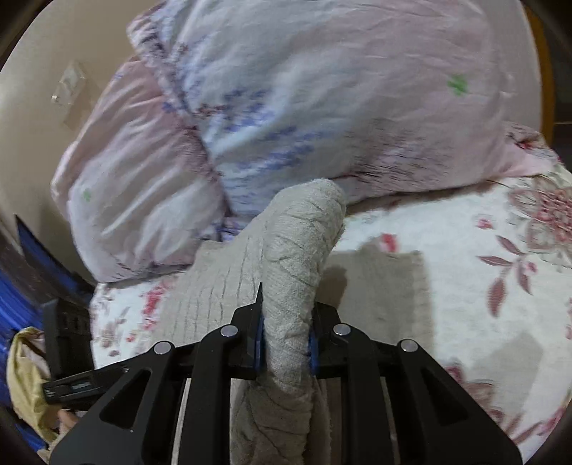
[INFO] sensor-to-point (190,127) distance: 10 inches
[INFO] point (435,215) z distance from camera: 8 inches
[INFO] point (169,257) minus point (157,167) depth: 2 inches
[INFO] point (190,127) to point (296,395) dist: 12 inches
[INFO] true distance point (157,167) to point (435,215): 14 inches
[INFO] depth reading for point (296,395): 3 inches
